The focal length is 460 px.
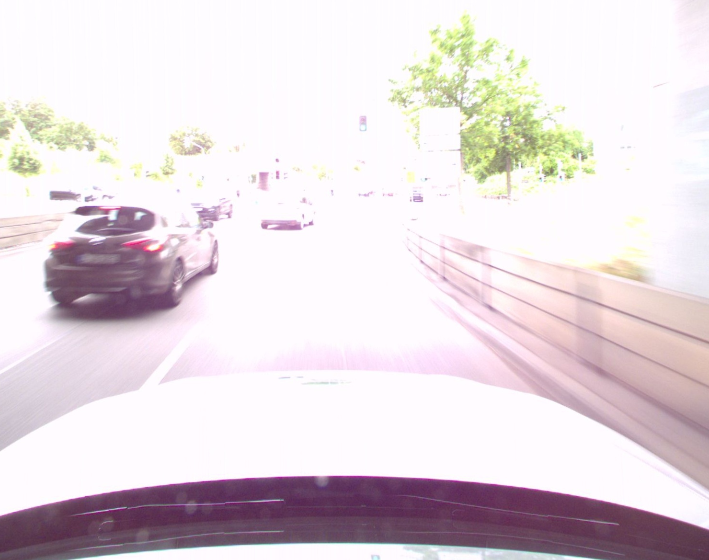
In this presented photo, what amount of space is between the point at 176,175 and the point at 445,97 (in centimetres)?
4740

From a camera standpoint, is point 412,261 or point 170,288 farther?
point 412,261

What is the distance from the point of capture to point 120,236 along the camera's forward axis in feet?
18.3

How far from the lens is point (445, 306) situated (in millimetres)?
6808

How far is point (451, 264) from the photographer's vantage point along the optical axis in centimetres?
773

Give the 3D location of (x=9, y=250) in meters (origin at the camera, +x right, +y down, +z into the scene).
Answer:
(-8.53, -0.66, 10.74)

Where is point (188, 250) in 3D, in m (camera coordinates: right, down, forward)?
(-2.62, -0.45, 7.10)

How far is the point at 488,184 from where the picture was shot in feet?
203

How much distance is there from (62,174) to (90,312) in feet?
199

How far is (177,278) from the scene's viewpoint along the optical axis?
663 centimetres

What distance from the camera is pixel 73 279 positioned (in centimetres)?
552

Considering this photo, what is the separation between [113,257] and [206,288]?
2.26 m

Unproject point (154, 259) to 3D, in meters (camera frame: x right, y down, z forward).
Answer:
(-2.58, -0.25, 5.76)

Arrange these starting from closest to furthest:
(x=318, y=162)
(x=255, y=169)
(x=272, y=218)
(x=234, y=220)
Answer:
(x=272, y=218), (x=234, y=220), (x=255, y=169), (x=318, y=162)

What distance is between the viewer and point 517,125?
3235 centimetres

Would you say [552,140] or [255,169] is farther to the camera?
[255,169]

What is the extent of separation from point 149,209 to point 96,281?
1.14 metres

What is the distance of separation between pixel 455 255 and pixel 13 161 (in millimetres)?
55255

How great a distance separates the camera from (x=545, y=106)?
101 feet

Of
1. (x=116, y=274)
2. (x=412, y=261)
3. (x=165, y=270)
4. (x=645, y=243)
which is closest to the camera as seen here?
(x=116, y=274)

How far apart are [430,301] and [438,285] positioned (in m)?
0.60

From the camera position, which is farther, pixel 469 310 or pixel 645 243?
pixel 645 243

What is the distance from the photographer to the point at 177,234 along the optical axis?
6506mm
